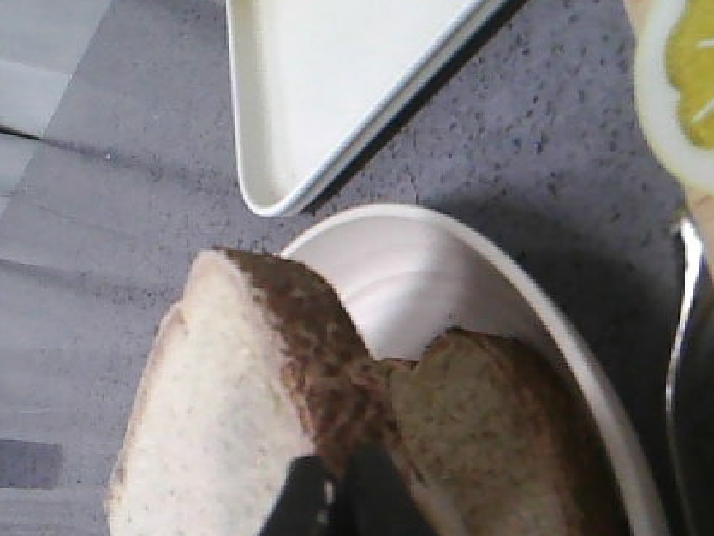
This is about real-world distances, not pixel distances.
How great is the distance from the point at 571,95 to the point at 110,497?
156mm

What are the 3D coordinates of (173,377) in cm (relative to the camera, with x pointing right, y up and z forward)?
(-3.9, -2.3, 17.9)

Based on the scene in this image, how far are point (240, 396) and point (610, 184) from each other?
0.311 ft

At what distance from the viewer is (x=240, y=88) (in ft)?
1.11

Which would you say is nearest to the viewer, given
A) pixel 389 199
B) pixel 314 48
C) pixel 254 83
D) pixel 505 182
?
pixel 505 182

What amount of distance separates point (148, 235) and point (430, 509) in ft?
1.00

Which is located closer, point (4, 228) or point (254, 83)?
point (254, 83)

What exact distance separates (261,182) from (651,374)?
18.0 cm

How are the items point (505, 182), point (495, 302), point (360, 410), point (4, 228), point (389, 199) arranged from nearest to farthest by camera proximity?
1. point (360, 410)
2. point (495, 302)
3. point (505, 182)
4. point (389, 199)
5. point (4, 228)

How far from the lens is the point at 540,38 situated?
215mm

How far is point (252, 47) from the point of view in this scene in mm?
350

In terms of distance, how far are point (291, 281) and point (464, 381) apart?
0.06 metres

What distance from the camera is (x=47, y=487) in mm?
508

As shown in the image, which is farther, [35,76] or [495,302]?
[35,76]

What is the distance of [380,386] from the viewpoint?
5.02 inches

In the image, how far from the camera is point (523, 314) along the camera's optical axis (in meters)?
0.18

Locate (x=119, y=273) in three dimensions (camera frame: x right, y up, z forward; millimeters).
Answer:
(-134, -3, 471)

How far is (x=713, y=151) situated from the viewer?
0.14 m

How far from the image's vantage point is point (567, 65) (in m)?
0.20

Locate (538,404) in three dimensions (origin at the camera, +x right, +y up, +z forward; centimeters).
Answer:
(3.5, -2.7, 16.5)

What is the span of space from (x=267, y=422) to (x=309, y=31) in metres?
0.22

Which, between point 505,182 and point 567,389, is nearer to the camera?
point 567,389

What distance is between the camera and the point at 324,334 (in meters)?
0.13
